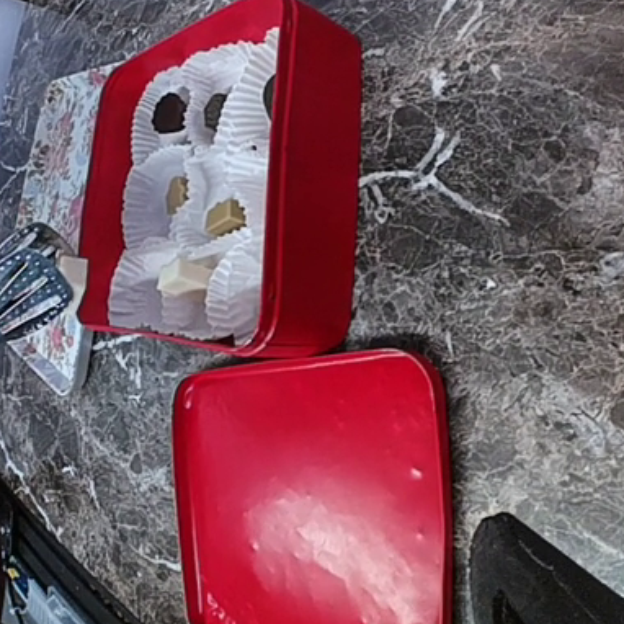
Decreasing the gripper's distance from the red box near (312, 154) requires a lateral move to the right.
For the red lid near (312, 461) versus the red box near (312, 154) in the camera frame, the vertical direction is down.
Side of the gripper the red lid near (312, 461) is on (as seen in the image): right
